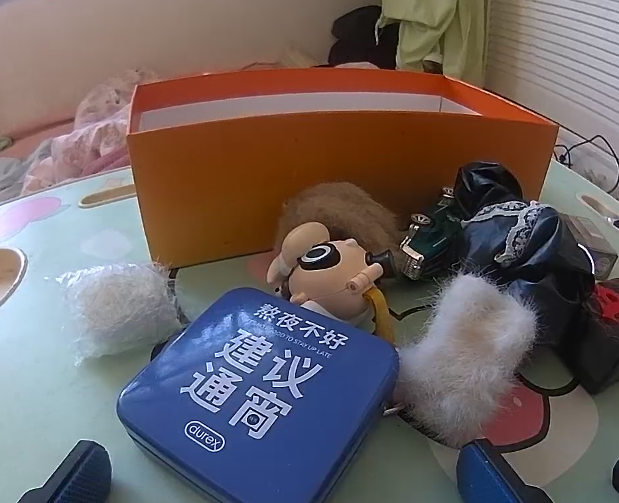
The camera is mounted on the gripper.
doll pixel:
(324, 268)
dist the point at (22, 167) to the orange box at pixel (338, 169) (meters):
0.848
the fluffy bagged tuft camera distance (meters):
0.121
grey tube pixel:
Not in frame
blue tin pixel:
(261, 407)
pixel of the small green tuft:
Not found
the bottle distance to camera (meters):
Not in this picture
